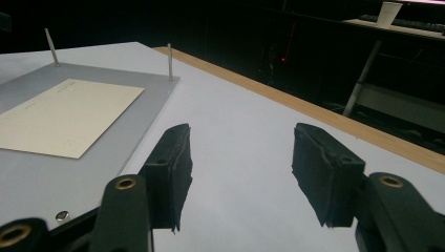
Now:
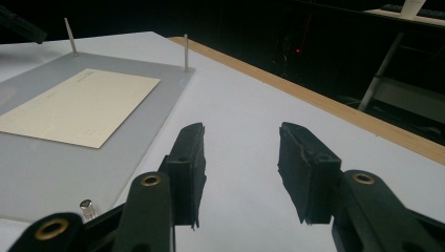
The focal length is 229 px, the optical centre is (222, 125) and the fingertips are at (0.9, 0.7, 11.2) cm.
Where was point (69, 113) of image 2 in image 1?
[48, 124]
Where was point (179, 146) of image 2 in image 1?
[160, 148]
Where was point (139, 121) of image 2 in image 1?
[121, 129]
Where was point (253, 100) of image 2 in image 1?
[238, 106]
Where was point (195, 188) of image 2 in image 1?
[175, 190]
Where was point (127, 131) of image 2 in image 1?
[109, 140]
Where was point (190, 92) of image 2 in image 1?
[174, 100]
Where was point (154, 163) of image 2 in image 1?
[137, 170]
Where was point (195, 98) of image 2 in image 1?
[180, 105]
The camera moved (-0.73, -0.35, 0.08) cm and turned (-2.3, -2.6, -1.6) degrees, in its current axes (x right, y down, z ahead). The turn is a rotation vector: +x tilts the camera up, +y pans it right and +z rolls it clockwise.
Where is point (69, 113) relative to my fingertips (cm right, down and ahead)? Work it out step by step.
Match in image 1: (48, 124)
Lens distortion: small
With the camera's turn undone = (48, 124) rotated by (2.3, 2.6, 1.6) degrees = (64, 110)
Parallax in x = 64 − 69 = -5 px, too small to triangulate
Depth ≈ 27.7 cm
Right of the camera = (x − centre x) × depth ÷ focal length = (69 − 222) × 27.7 ÷ 229 = -18.5 cm
Down from the camera = (y − centre y) × depth ÷ focal length = (113 − 125) × 27.7 ÷ 229 = -1.5 cm
Offset = (right, down, depth) − fingertips = (-18.5, -1.5, 27.7) − (0.9, 0.7, 11.2) = (-19.4, -2.2, 16.5) cm
Between the fingers? no
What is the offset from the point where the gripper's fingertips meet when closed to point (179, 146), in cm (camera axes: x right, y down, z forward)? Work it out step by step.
Match in image 1: (160, 148)
Lens distortion: small
With the camera's turn undone = (160, 148) rotated by (2.3, 2.6, 1.6) degrees = (171, 137)
Parallax in y = 137 − 146 = -9 px, too small to triangulate
Depth ≈ 8.0 cm
Right of the camera = (x − centre x) × depth ÷ focal length = (179 − 222) × 8.0 ÷ 229 = -1.5 cm
Down from the camera = (y − centre y) × depth ÷ focal length = (146 − 125) × 8.0 ÷ 229 = 0.7 cm
Offset = (right, down, depth) − fingertips = (-1.5, 0.7, 8.0) − (0.9, 0.7, 11.2) = (-2.4, 0.0, -3.2) cm
Between the fingers? maybe
